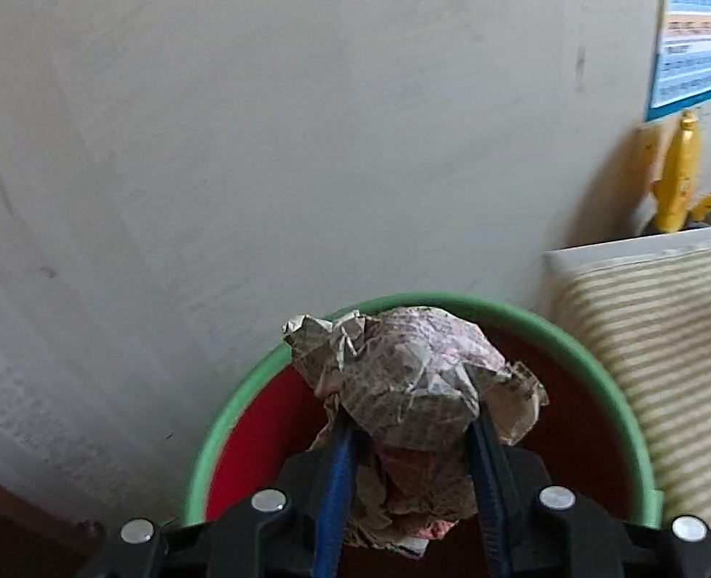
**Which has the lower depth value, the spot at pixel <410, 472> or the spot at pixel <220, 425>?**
The spot at pixel <410, 472>.

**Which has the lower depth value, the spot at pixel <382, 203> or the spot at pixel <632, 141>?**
The spot at pixel <382, 203>.

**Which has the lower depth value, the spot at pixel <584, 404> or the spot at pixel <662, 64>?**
The spot at pixel <584, 404>.

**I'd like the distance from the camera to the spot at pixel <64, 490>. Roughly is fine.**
0.45m.

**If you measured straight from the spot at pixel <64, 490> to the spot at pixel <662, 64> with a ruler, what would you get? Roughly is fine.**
1.06m.

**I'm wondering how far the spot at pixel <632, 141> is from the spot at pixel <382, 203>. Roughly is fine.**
0.47m.

